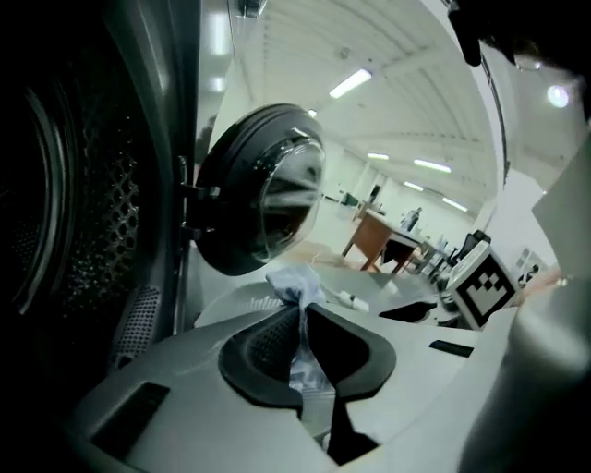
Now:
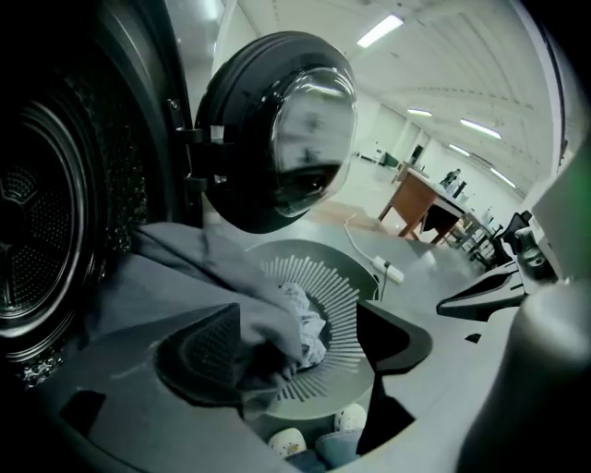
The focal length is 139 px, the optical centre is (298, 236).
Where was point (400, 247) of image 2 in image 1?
[363, 280]
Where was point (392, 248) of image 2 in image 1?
[356, 282]
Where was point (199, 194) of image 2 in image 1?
[188, 239]
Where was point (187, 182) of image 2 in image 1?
[183, 230]
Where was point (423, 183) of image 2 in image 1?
[380, 222]
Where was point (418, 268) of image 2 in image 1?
[382, 297]
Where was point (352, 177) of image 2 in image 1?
[318, 219]
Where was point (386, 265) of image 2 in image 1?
[351, 298]
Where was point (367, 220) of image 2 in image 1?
[331, 257]
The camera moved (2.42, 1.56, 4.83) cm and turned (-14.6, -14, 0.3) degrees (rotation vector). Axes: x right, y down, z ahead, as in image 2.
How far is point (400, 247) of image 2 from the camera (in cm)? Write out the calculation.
Same point in image 1: (363, 280)
Lens distortion: too large to triangulate
Depth ~ 88.5 cm
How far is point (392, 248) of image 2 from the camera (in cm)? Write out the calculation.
Same point in image 1: (356, 282)
Lens distortion: too large to triangulate
Depth ~ 84.3 cm
